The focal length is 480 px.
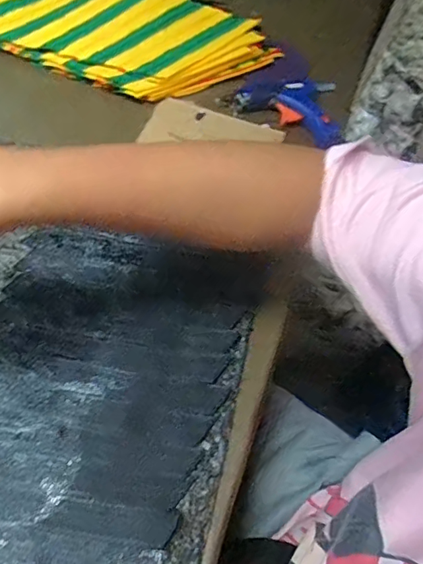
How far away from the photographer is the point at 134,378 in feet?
1.29

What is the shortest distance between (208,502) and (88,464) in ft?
0.31

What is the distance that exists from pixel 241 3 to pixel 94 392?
0.66 m

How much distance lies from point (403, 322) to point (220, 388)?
0.16m

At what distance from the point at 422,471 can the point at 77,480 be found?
229 mm

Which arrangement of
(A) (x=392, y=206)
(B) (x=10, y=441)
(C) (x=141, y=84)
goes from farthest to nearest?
(C) (x=141, y=84) > (B) (x=10, y=441) > (A) (x=392, y=206)

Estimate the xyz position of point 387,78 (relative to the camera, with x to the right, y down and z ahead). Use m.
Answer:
(0.181, -0.213, 0.520)

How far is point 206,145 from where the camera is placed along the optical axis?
0.987ft

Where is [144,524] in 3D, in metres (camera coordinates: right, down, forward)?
(-0.048, 0.172, 0.339)

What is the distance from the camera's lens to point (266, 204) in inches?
11.93

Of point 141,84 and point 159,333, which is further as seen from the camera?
point 141,84

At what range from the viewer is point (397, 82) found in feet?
1.66

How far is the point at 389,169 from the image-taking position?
296 millimetres

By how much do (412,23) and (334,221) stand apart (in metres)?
0.26

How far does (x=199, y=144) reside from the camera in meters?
0.30

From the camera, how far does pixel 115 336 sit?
0.41 m

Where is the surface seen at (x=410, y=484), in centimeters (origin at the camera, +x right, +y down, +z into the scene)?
(11.1, 11.3, 28.0)

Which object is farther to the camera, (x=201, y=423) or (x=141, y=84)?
(x=141, y=84)

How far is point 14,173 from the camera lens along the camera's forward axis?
24.3 cm

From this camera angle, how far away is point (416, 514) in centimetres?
26.4

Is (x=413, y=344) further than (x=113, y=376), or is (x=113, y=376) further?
(x=113, y=376)

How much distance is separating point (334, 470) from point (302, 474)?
3.3cm

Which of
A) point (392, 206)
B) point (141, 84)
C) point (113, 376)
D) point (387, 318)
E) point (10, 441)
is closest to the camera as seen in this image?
point (392, 206)
